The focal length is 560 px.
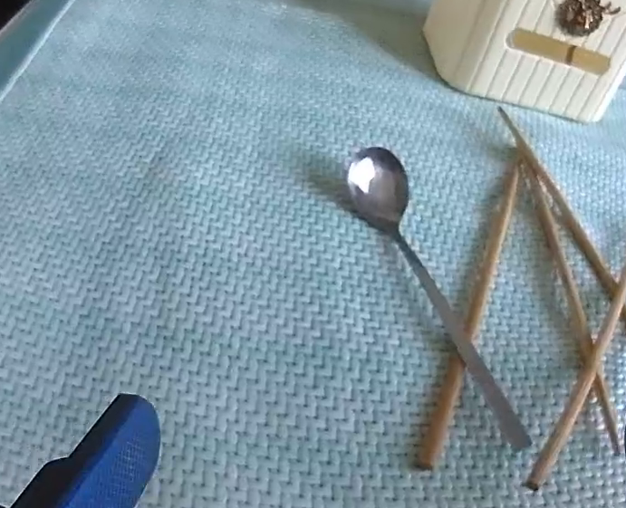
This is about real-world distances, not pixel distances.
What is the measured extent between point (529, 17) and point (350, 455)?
0.34 metres

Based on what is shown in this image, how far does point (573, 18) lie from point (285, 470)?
37.4cm

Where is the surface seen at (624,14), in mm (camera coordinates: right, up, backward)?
(240, 191, -362)

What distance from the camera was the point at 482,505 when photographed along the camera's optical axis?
0.654 feet

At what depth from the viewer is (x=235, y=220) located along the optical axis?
0.937ft

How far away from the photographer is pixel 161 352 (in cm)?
22.5

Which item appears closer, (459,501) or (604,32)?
(459,501)

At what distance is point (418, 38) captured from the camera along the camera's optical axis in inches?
19.15

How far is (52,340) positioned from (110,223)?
0.07m

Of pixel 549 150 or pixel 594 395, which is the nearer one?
pixel 594 395

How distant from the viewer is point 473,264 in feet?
0.97

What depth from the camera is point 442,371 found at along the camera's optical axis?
243 millimetres

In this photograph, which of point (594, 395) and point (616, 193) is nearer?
point (594, 395)

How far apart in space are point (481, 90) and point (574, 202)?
0.413ft

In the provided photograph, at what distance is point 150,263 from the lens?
256 millimetres

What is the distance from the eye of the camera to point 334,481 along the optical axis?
200 mm

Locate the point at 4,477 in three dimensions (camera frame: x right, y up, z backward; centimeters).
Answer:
(-11.6, -8.1, -17.2)

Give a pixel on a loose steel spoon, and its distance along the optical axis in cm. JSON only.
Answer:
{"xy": [425, 265], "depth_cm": 28.8}
